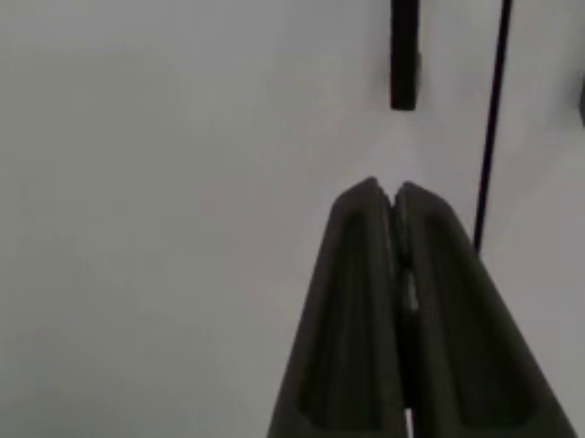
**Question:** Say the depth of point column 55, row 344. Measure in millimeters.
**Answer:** Point column 55, row 344 sits about 490 mm away.

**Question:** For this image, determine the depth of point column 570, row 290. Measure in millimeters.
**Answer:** Close to 389 mm.

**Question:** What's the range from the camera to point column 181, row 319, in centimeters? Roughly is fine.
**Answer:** 45 cm or so.

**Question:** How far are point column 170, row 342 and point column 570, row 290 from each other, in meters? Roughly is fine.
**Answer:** 0.24 m

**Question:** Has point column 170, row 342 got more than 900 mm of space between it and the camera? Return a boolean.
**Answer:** false

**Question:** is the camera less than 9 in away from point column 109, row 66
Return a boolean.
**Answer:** false

